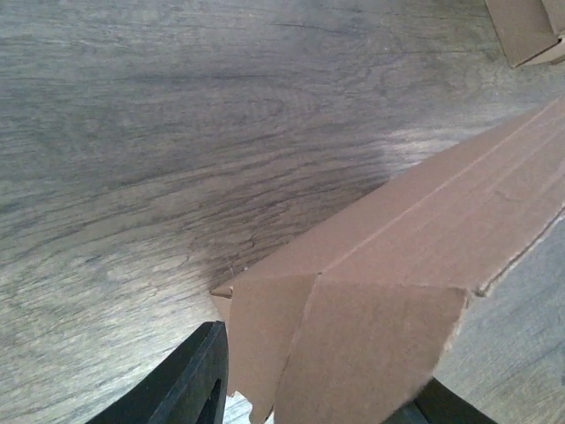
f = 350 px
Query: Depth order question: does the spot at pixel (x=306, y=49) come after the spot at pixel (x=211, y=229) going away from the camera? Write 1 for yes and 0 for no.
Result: 1
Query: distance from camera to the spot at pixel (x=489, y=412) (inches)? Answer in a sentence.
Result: The depth is 12.1 in.
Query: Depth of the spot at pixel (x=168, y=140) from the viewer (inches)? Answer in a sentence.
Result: Its depth is about 8.9 in.
